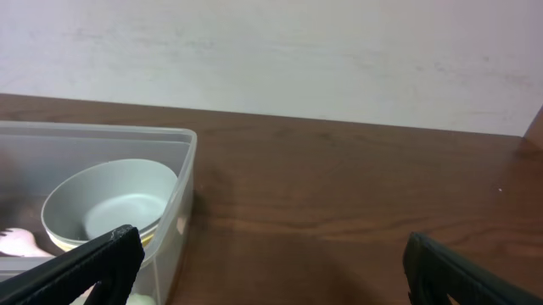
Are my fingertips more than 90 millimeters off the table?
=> yes
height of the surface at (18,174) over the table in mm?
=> 31 millimeters
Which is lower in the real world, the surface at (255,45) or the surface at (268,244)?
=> the surface at (268,244)
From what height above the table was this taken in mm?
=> 248 millimeters
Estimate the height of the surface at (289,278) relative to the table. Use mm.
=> 0 millimeters
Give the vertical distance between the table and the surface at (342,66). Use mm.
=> 120 millimeters
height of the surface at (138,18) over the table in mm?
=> 180 millimeters
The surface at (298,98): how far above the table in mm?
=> 46 millimeters
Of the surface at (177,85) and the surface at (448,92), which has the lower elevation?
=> the surface at (177,85)
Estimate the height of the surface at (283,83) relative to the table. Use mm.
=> 75 millimeters
